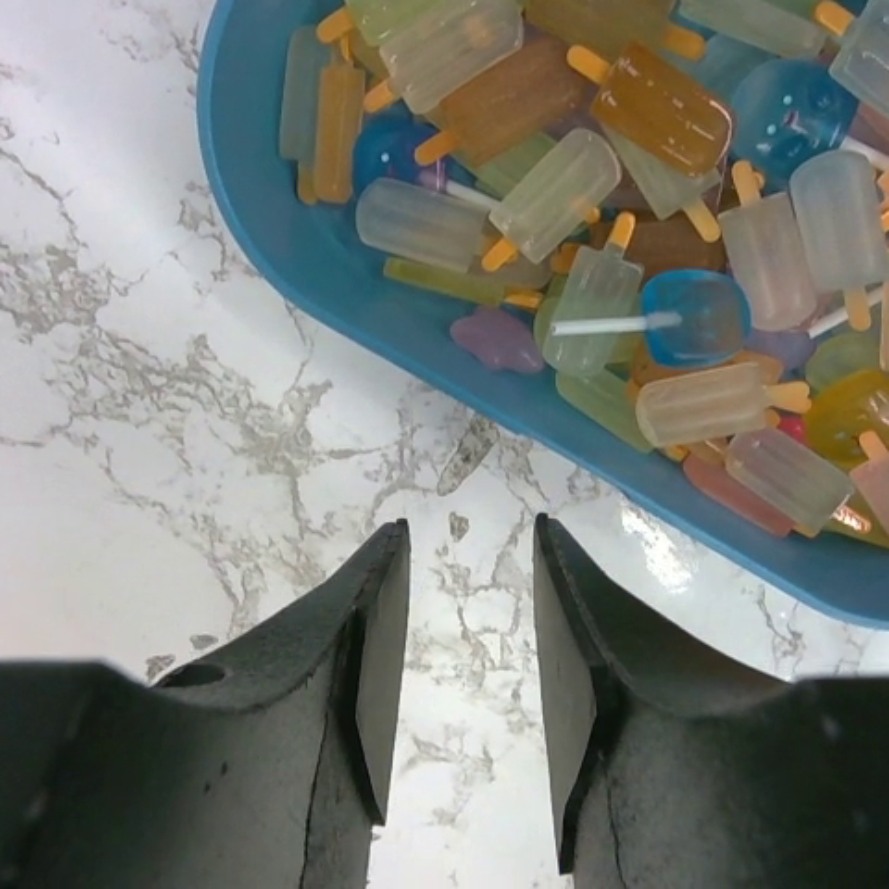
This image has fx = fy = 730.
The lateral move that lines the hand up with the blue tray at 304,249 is 1.3 in to the left.
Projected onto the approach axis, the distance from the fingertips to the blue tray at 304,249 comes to 1.8 in.
